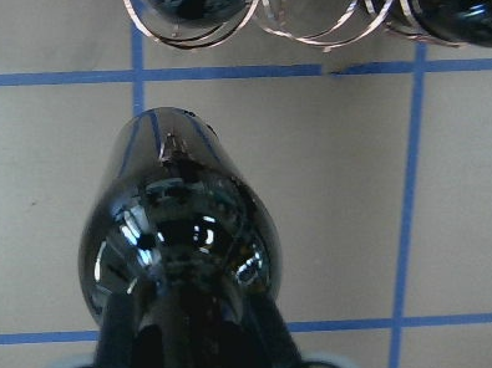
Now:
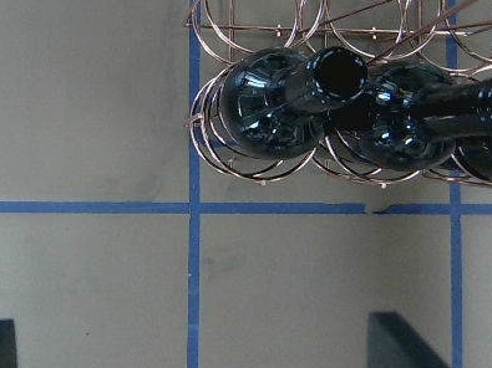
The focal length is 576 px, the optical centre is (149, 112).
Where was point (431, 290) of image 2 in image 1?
[386, 151]
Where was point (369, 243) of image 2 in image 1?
[323, 105]
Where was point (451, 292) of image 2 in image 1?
[406, 152]
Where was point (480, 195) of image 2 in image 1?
[445, 52]
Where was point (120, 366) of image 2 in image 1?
[69, 232]
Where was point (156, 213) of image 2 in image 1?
[97, 82]
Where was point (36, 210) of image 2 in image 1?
out of view
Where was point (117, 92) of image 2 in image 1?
out of view
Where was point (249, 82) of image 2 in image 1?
out of view
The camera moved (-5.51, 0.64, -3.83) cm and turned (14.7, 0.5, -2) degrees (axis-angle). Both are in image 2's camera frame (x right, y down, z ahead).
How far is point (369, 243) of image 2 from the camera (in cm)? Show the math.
In image 1: (323, 105)
Lens distortion: small
Without the rotation = (323, 105) rotated by (-14.7, -0.5, 2) degrees = (320, 262)
Parallax in x = 320 - 369 = -49 px
Pixels from centre = 320 - 149 = 171 px
Depth = (focal length * move right - pixels from centre * move ahead) / parallax = (576 * (-5.51) - 171 * (-3.83)) / (-49) = (-3173.76 - (-654.93)) / (-49) = -2518.83 / (-49) = 51.4 cm
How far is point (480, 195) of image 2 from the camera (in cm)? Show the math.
In image 1: (445, 52)
Lens distortion: small
Without the rotation = (445, 52) rotated by (-14.7, -0.5, 2) degrees = (440, 211)
Parallax in x = 440 - 480 = -40 px
Pixels from centre = 440 - 149 = 291 px
Depth = (focal length * move right - pixels from centre * move ahead) / parallax = (576 * (-5.51) - 291 * (-3.83)) / (-40) = (-3173.76 - (-1114.53)) / (-40) = -2059.23 / (-40) = 51.5 cm
